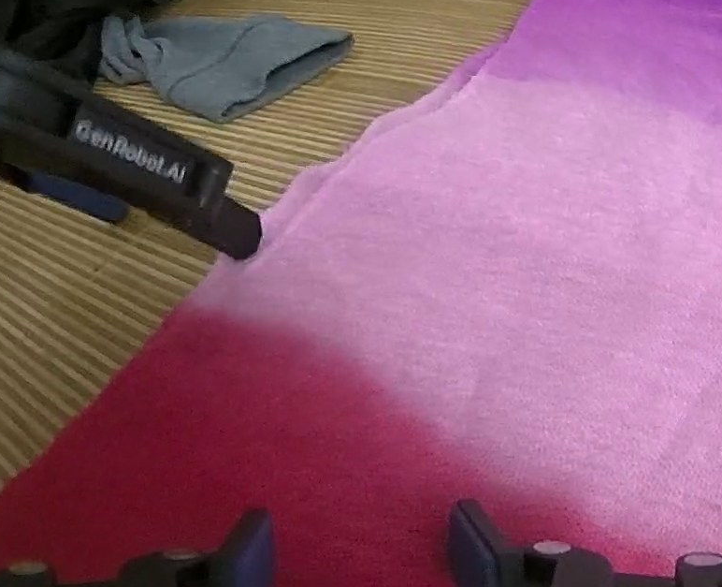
Calculate the distance from the surface at (x=525, y=192) to the surface at (x=484, y=430). Use inches. Digits only. Answer: 3.9
What distance separates the surface at (x=454, y=236) from the camera? Use inches. Digits only. Answer: 8.9
depth from camera for the surface at (x=642, y=432)
Use inches. Digits only. Answer: 6.3
Work out how far the surface at (x=48, y=93) is from the camera's viewpoint. Use inches. Digits only. Answer: 5.8
Next: depth of the surface at (x=551, y=127) minus depth of the surface at (x=484, y=430). Use inches. Digits only. Answer: 3.6
For the log: distance between the surface at (x=659, y=532) and the surface at (x=48, y=93)? Use inches. Digits only. Answer: 6.8
